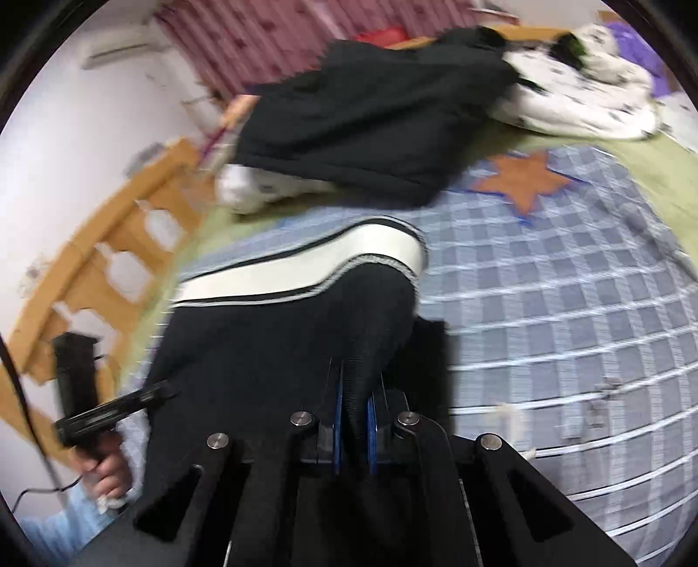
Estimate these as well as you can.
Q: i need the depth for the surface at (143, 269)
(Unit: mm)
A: 727
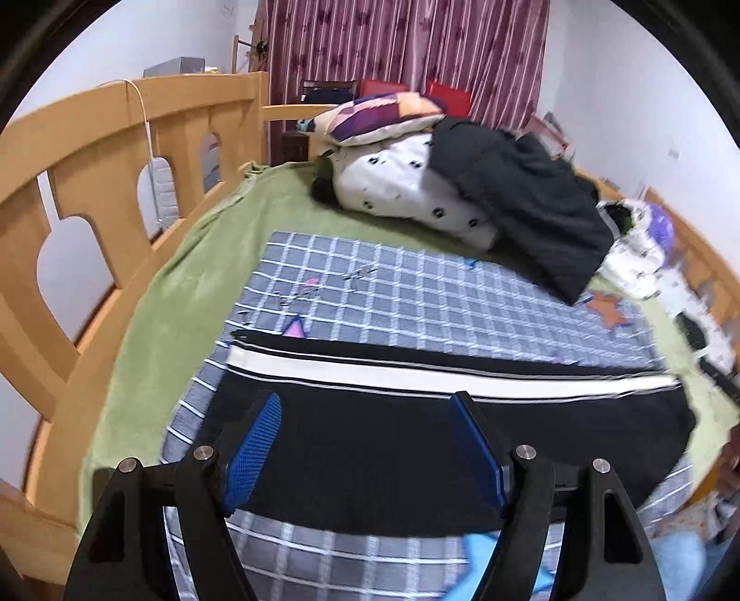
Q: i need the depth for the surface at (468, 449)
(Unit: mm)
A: 86
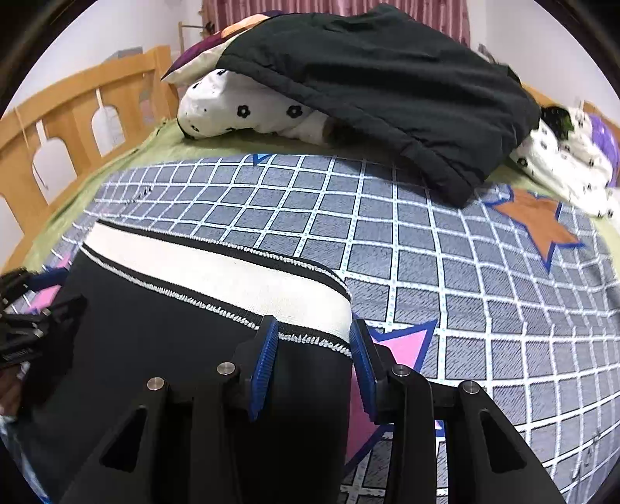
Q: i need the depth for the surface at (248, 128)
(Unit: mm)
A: 462
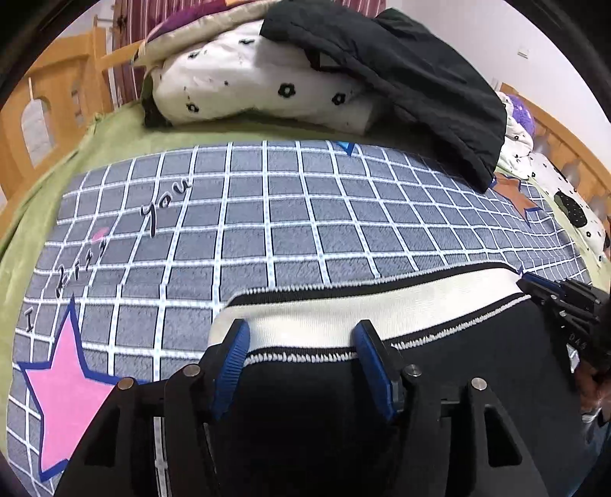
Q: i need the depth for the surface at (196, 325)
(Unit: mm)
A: 145
